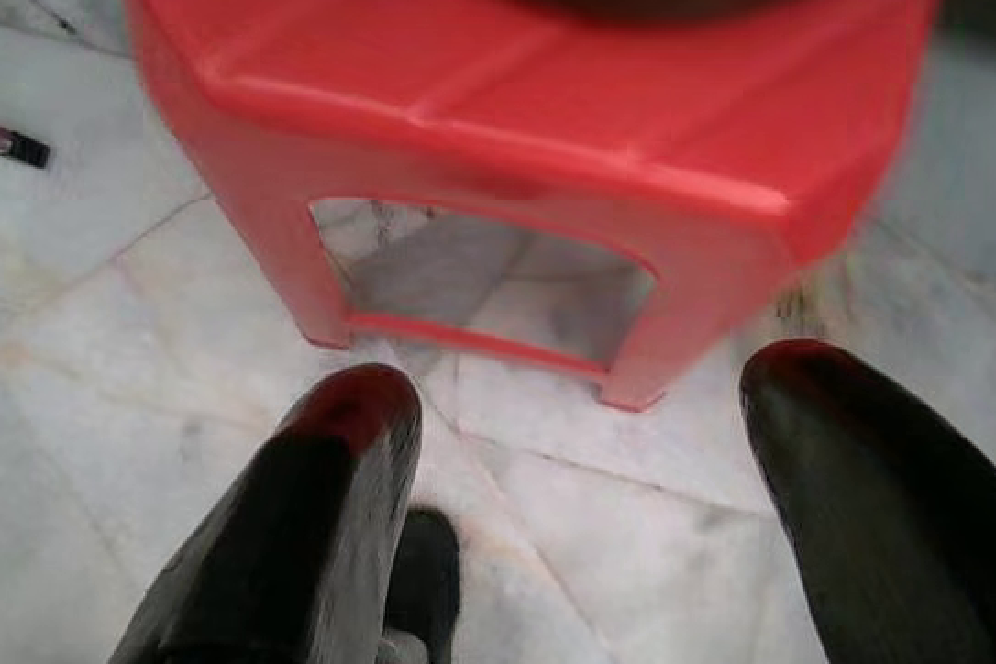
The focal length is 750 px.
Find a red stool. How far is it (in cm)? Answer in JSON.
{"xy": [718, 149], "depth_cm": 22.7}
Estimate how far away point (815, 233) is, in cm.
23.9
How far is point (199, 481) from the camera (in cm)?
66.2
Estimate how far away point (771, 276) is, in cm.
26.1
